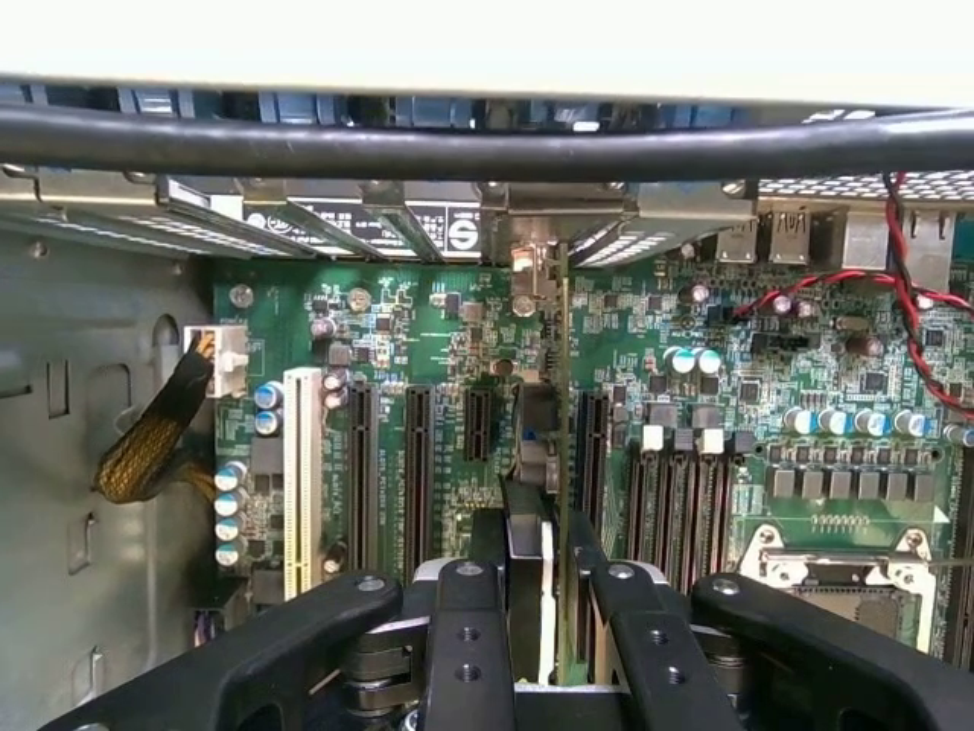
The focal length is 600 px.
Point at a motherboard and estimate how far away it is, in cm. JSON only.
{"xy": [772, 445], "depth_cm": 21.7}
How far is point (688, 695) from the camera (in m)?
0.071
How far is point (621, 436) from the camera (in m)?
0.217
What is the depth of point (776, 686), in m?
0.093
